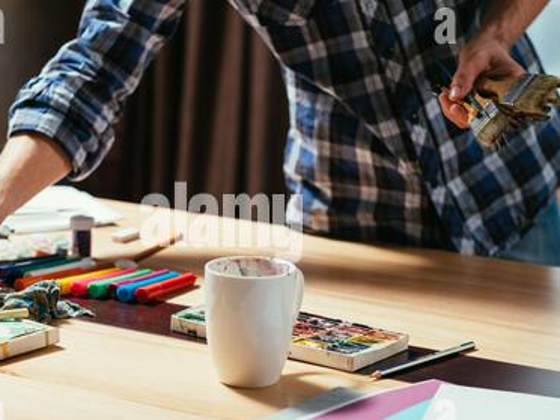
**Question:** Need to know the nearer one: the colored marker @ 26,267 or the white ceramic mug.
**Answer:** The white ceramic mug is the nearer one.

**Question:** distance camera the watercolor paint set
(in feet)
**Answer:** That's 4.7 feet.

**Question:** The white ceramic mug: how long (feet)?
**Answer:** Roughly 0.4 feet at its longest.

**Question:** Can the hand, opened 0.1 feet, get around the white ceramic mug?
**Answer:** no

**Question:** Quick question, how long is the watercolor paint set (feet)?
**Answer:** It's about 0.7 feet long.

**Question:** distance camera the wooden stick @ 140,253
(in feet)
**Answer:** 5.8 feet or so.

